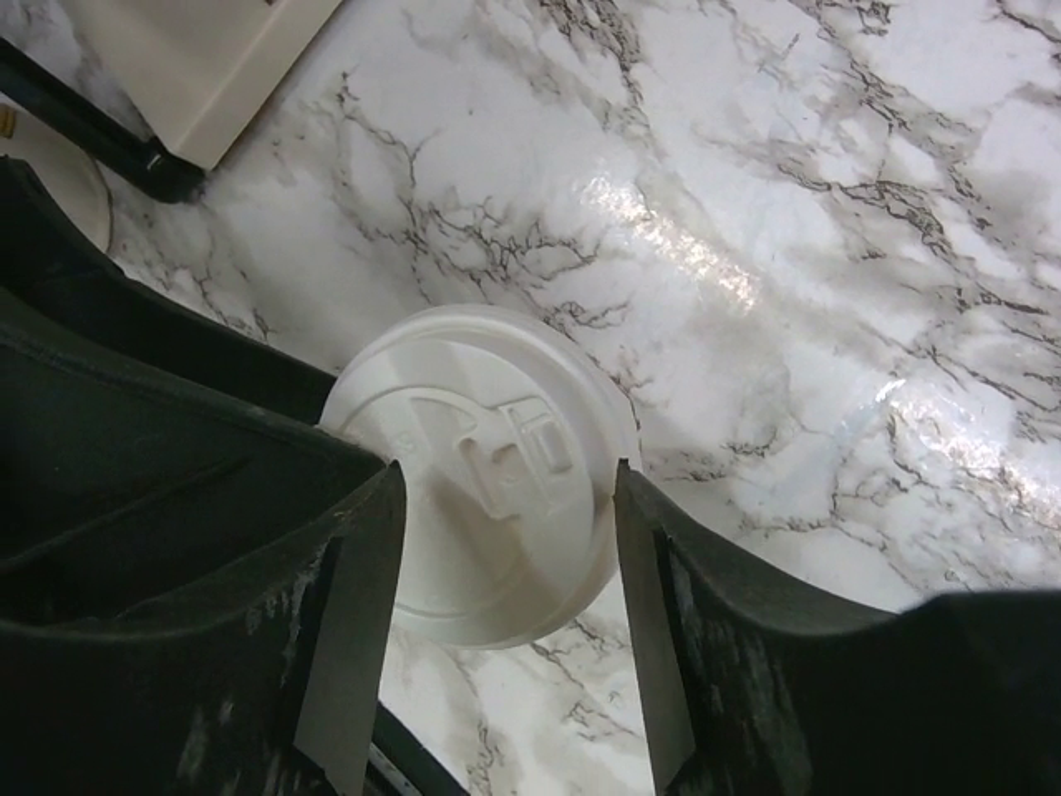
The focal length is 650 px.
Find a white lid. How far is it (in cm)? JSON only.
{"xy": [503, 423], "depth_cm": 15.1}
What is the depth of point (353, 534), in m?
0.109
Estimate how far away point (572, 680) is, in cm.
28.2
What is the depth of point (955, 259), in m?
0.230
